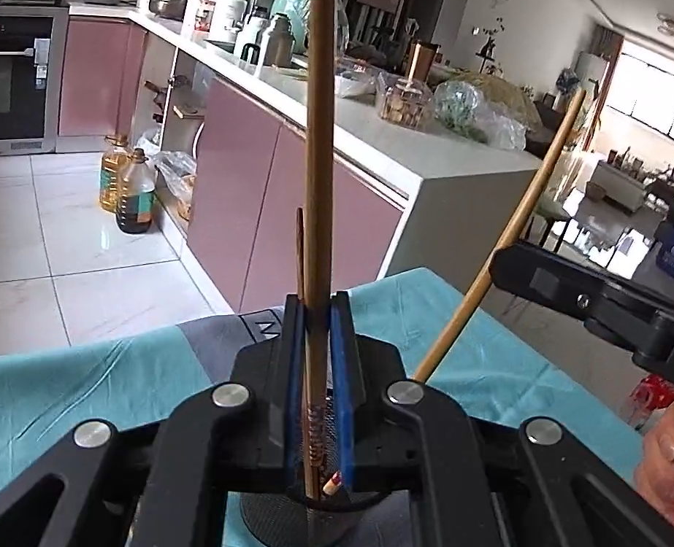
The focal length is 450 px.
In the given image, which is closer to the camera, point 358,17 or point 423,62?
point 423,62

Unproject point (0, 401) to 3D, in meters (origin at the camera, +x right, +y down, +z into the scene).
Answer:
(-0.251, 0.112, 0.265)

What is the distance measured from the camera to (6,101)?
5.382ft

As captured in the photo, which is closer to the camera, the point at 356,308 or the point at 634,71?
the point at 356,308

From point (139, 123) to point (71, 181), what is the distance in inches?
17.67

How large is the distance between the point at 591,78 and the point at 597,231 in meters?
2.586

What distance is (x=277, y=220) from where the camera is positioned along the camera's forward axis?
1.065m

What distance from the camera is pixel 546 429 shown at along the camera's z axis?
0.231 feet

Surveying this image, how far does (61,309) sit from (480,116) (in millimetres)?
1383

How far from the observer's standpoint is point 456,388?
1.471 ft

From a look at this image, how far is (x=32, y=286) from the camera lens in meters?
1.290

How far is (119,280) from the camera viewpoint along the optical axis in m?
1.479

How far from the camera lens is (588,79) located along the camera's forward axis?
477.0 cm

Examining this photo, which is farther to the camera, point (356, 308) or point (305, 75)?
point (305, 75)

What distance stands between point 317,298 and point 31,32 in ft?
7.466

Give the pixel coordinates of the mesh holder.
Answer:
(303,527)

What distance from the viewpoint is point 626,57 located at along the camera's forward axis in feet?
14.905

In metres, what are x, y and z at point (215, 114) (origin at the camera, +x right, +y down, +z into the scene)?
(-0.361, -0.468, 1.244)
